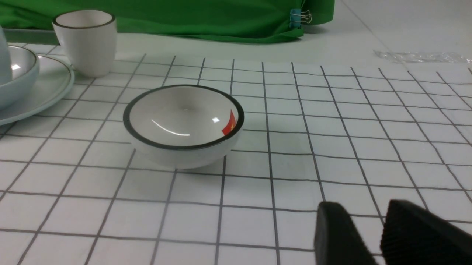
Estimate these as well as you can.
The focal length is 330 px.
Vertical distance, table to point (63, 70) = 1.9 cm
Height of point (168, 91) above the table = 5.0 cm
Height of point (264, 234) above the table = 0.0 cm
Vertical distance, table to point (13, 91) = 4.1 cm
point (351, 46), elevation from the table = 0.0 cm
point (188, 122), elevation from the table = 2.0 cm
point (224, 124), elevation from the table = 2.8 cm
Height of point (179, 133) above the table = 1.7 cm
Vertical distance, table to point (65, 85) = 1.8 cm
